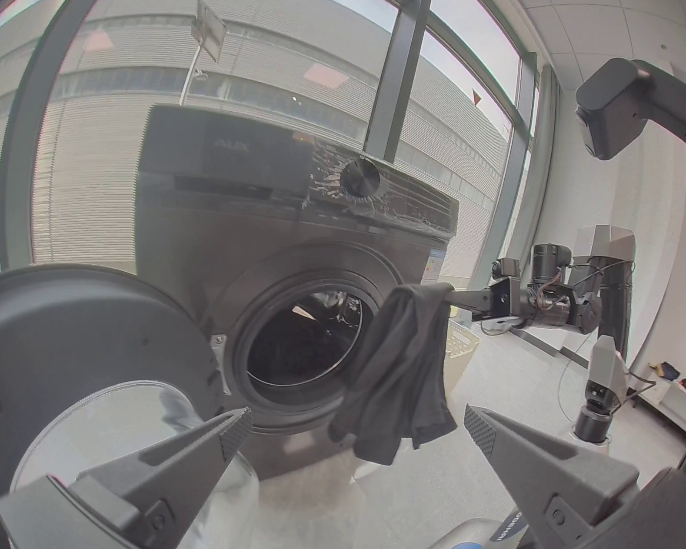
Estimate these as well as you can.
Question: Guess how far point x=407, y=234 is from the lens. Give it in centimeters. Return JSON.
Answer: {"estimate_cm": 42.7}

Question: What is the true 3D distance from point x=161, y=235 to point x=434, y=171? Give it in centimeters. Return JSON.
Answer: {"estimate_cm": 140.3}

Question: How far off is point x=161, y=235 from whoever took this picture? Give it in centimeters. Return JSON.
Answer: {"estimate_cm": 23.1}

